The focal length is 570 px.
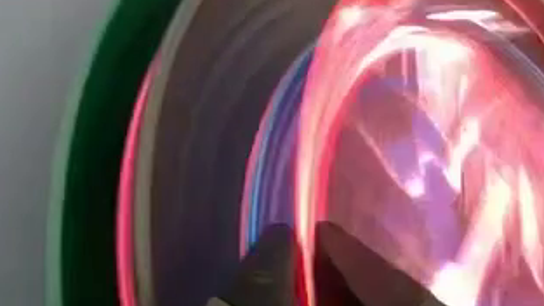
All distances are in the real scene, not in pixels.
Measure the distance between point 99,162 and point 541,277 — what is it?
128mm

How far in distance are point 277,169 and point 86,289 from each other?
50 mm

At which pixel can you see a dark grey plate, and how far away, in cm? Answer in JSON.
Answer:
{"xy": [209, 79], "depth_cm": 12.9}

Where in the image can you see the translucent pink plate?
(310, 174)

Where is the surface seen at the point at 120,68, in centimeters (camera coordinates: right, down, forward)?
(-3.2, -1.8, 11.9)

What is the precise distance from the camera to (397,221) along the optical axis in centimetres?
14.5

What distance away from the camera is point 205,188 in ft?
0.399

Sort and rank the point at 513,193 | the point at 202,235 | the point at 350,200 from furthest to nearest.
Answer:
1. the point at 513,193
2. the point at 350,200
3. the point at 202,235

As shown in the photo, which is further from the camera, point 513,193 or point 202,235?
point 513,193

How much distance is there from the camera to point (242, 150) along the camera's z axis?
130 millimetres

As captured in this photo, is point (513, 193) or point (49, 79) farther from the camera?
point (513, 193)

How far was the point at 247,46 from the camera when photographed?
0.451 ft

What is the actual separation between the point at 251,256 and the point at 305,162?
0.046m

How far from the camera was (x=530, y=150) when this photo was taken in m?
0.177

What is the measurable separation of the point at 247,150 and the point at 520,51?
0.341 ft

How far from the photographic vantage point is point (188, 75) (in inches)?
4.92

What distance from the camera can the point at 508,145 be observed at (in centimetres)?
17.3

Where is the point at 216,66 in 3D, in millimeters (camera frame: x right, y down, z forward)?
(-13, -20, 131)

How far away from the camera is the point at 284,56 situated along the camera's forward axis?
143mm
